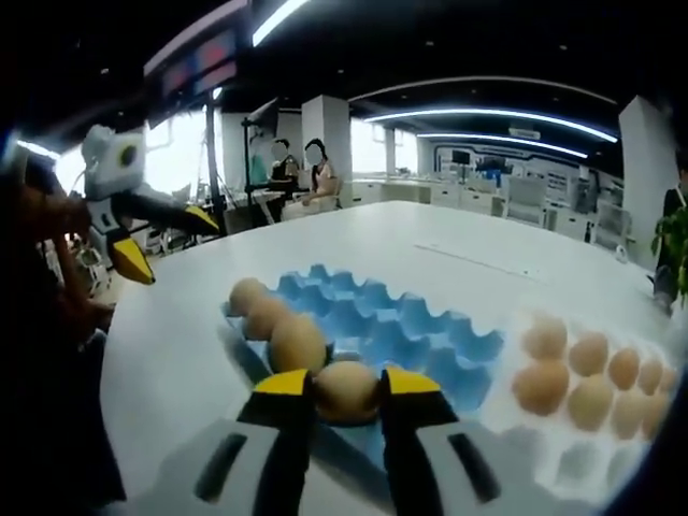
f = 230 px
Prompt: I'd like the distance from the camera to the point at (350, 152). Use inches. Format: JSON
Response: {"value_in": 166.9}

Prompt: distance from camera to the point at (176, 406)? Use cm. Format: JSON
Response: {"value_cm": 11.6}

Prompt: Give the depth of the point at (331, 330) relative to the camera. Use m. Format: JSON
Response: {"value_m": 0.186}

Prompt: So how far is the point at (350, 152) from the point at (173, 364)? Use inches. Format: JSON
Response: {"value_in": 187.7}

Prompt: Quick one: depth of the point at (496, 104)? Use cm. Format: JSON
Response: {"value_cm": 281.7}

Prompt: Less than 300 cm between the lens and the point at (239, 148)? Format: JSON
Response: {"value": false}

